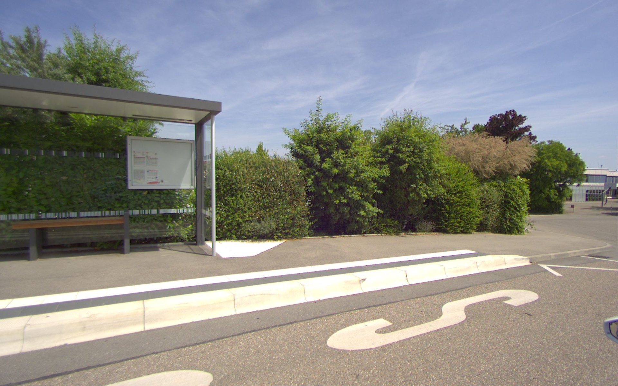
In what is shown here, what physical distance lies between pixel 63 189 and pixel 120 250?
1435 mm

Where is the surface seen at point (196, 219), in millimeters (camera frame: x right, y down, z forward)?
(-2405, 486, 6654)

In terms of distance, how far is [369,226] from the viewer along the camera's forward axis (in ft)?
32.3

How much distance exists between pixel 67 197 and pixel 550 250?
11.0 metres

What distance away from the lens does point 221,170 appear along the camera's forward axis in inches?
292

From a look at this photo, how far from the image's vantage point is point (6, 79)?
3966mm

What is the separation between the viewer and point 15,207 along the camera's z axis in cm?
546

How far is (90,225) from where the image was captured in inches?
232

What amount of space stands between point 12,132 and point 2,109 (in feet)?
2.87

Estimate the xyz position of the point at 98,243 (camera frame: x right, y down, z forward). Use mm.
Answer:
(-3960, 870, 5890)

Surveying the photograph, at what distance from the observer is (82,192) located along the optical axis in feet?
18.9

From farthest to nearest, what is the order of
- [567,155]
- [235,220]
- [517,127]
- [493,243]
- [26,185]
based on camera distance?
[517,127] > [567,155] > [493,243] > [235,220] > [26,185]

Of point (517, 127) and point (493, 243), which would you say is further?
point (517, 127)

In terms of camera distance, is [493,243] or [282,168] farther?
[493,243]

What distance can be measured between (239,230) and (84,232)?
3.02m

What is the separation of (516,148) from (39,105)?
1532 cm

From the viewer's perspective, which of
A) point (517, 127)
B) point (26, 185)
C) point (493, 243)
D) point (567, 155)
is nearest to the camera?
point (26, 185)

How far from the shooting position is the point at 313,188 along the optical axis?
855 centimetres

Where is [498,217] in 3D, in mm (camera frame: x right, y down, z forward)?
(7550, 872, 12820)

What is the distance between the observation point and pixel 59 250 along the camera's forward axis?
225 inches

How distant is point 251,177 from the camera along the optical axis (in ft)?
24.9

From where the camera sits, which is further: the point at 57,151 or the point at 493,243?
the point at 493,243

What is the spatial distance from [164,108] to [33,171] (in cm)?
238
